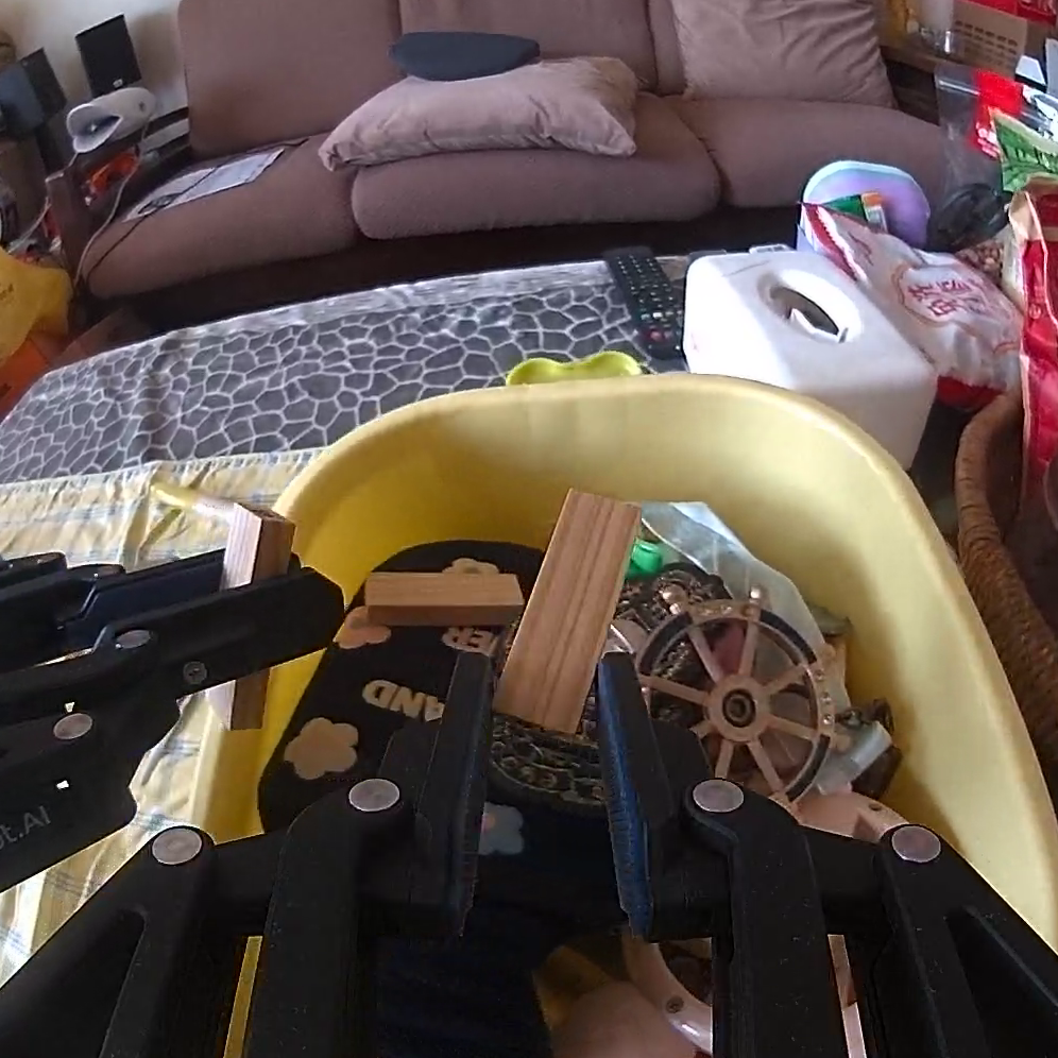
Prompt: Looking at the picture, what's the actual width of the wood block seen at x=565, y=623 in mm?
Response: 16

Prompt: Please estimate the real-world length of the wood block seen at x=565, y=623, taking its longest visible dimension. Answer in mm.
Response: 49

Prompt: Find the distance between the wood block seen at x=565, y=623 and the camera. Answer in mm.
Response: 126

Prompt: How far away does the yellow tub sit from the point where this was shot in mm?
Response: 249

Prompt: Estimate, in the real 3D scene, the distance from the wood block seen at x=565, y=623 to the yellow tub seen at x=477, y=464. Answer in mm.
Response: 132

